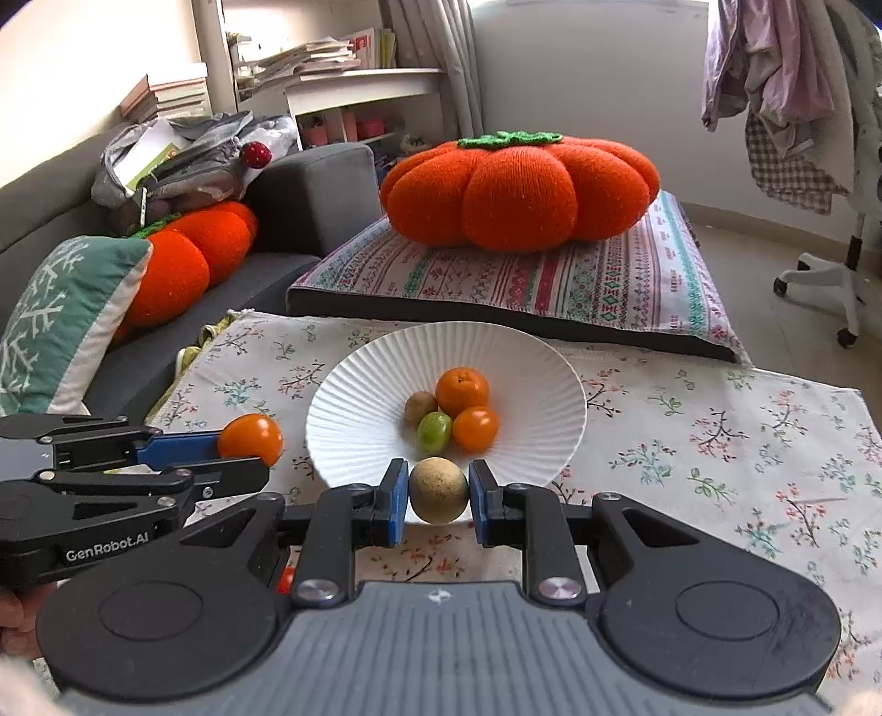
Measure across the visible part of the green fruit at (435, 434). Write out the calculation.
Real span ≈ 2.6 cm
Edges: (417, 434), (451, 434)
Span in the image = 451 - 417 = 34 px
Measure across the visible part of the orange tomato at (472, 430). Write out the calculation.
Real span ≈ 3.4 cm
Edges: (452, 430), (498, 430)
Span in the image = 498 - 452 = 46 px
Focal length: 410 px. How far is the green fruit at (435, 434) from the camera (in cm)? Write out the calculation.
Depth = focal length × real span / span in the image = 410 × 2.6 / 34 = 31.4 cm
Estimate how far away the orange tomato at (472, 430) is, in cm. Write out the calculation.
Depth = focal length × real span / span in the image = 410 × 3.4 / 46 = 30.3 cm
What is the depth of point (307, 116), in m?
1.405
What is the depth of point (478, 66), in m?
1.549
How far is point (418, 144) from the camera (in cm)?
174.8
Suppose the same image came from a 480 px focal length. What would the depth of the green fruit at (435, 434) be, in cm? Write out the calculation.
Depth = focal length × real span / span in the image = 480 × 2.6 / 34 = 36.7 cm
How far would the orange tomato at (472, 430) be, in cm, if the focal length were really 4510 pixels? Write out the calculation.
Depth = focal length × real span / span in the image = 4510 × 3.4 / 46 = 333.3 cm
